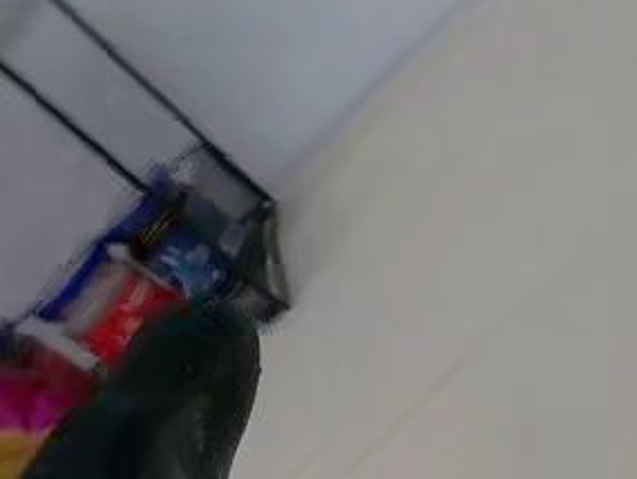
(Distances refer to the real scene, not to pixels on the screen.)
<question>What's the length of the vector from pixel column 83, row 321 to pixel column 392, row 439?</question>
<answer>approx 27.0 cm</answer>
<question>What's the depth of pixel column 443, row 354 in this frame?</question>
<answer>Roughly 31.4 cm.</answer>
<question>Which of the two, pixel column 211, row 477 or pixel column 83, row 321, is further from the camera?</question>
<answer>The more distant is pixel column 83, row 321.</answer>
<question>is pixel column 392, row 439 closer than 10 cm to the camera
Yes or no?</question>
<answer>No</answer>
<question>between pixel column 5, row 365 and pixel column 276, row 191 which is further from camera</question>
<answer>Pixel column 276, row 191, by depth.</answer>
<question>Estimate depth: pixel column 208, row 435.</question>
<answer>8.6 cm from the camera.</answer>
